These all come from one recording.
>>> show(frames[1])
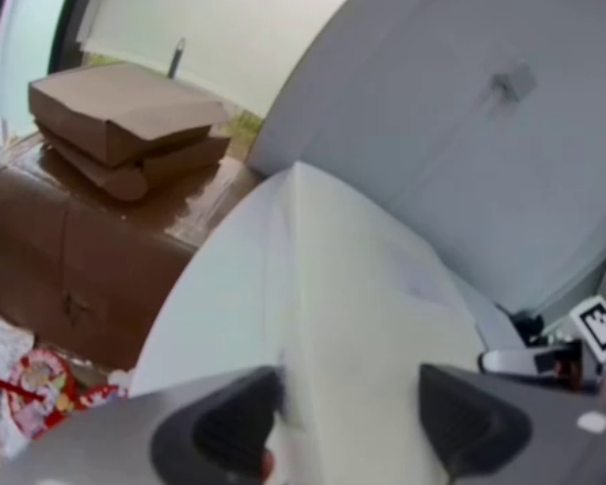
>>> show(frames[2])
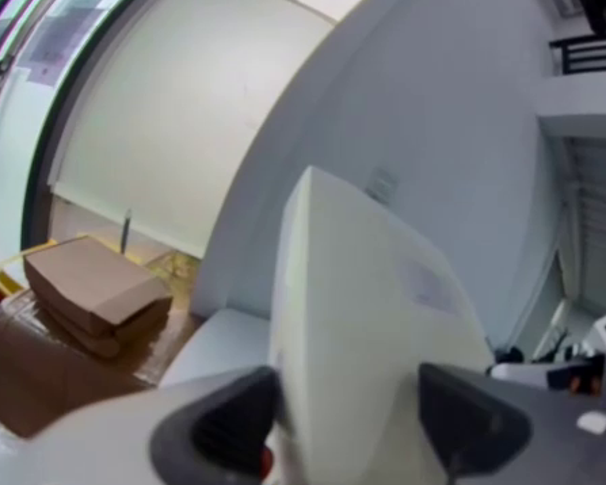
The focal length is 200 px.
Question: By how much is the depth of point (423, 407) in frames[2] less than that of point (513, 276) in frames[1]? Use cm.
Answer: 60.4

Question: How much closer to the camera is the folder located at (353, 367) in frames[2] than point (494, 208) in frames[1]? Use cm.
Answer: 39.2

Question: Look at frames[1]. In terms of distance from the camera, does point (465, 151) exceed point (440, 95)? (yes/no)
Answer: yes

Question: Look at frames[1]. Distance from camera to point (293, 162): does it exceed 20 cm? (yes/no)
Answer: yes

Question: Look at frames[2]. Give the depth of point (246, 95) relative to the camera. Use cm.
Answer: 74.2

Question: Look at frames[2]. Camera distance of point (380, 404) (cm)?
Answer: 6.3

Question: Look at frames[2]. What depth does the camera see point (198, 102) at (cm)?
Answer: 71.5

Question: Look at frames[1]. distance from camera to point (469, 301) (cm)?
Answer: 44.9

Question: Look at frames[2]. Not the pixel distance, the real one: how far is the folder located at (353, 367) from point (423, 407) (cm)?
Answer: 3.8

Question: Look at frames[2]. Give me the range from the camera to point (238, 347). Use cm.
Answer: 40.4

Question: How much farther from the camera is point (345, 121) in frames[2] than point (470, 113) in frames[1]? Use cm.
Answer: 19.6

